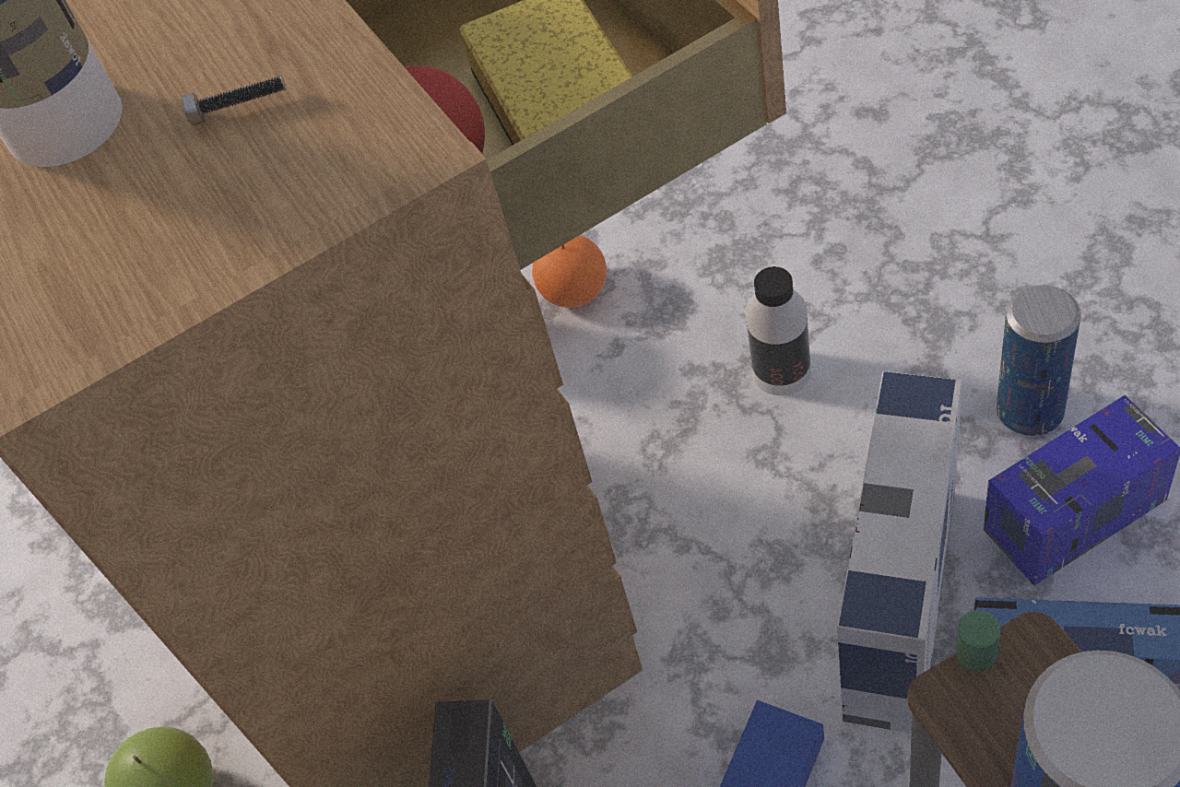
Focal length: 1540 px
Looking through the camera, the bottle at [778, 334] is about 1216 millimeters away.
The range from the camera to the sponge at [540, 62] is 844 millimeters.
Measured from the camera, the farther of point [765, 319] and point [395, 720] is point [765, 319].
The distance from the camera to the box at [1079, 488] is 1109 millimeters.
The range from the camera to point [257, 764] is 1170 millimeters.
